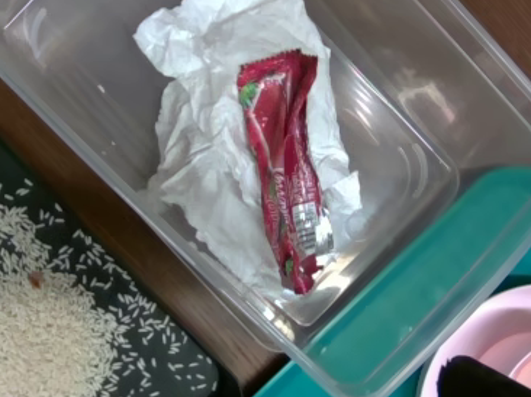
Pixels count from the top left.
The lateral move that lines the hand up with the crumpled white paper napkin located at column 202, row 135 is 8 millimeters to the left.
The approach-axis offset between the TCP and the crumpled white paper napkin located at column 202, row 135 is 195 millimeters.
